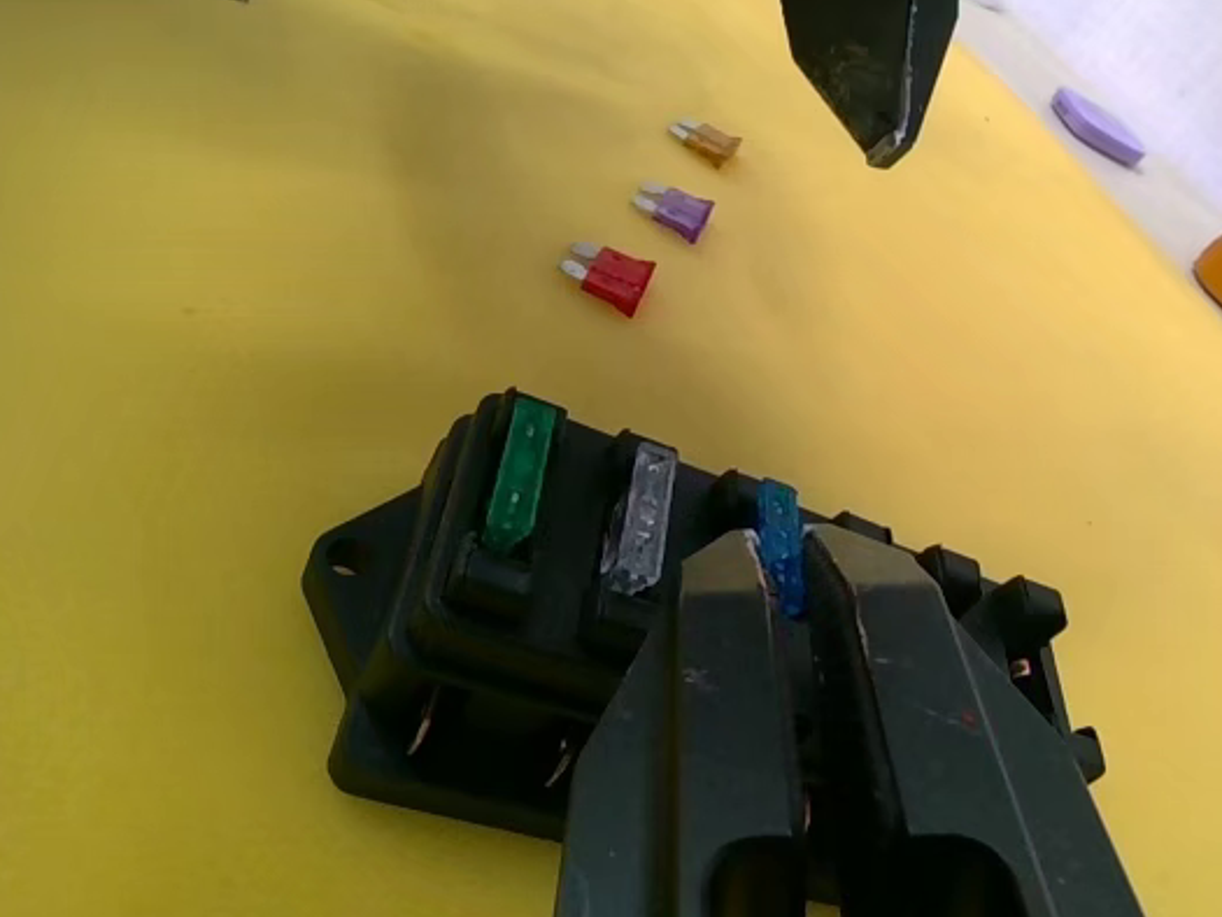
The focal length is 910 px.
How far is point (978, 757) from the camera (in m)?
0.063
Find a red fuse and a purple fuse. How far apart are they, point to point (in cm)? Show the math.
Red fuse: pixel (611, 275), depth ≈ 19.8 cm
Purple fuse: pixel (678, 210), depth ≈ 23.3 cm
Offset across the image ≈ 2.8 cm
Depth offset = 23.3 - 19.8 = 3.5 cm
Distance = √(offset across the image² + depth offset²) = √(2.8² + 3.5²) = 4.5 cm
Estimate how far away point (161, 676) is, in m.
0.109
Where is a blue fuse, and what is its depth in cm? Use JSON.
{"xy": [780, 529], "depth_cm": 12.2}
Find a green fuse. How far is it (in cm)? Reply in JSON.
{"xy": [527, 448], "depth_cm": 11.7}
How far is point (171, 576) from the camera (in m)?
0.117
